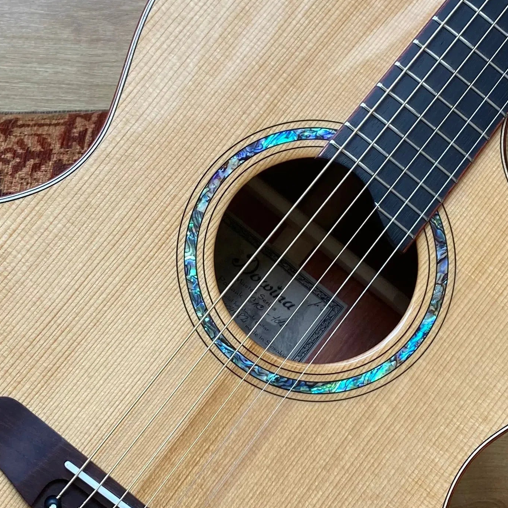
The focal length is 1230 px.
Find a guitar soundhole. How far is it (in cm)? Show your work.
Position in the image: (310, 264)
Edge pixels: (250, 179), (369, 347)
Span in the image = √((369 - 250)² + (347 - 179)²) = 206 px
True span ≈ 10.4 cm
Distance from the camera = focal length × true span / span in the image = 1230 × 10.4 / 206 = 62.1 cm
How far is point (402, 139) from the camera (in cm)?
56.9
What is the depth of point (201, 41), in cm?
57.1
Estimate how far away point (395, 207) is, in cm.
57.0
